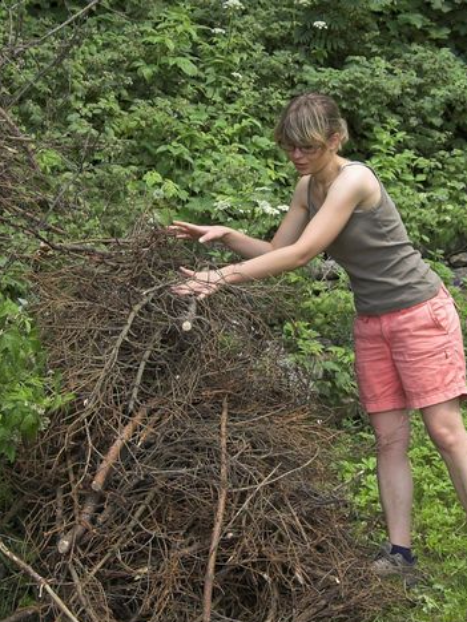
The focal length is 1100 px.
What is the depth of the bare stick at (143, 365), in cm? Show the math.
Edge pixels: (158, 329), (127, 412)
True size ≈ 30.4 cm
Size in the image = √((158 − 127)² + (412 − 329)²) = 89 px
Distance = focal length × true size ÷ size in the image = 1100 × 30.4 ÷ 89 = 375.7 cm
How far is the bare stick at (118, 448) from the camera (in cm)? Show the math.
Edge pixels: (144, 406), (94, 492)
True size ≈ 33.0 cm
Size in the image = √((144 − 94)² + (492 − 406)²) = 99 px
Distance = focal length × true size ÷ size in the image = 1100 × 33.0 ÷ 99 = 366.7 cm
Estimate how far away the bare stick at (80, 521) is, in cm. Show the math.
Edge pixels: (100, 492), (60, 553)
True size ≈ 23.5 cm
Size in the image = √((100 − 60)² + (553 − 492)²) = 73 px
Distance = focal length × true size ÷ size in the image = 1100 × 23.5 ÷ 73 = 354.1 cm
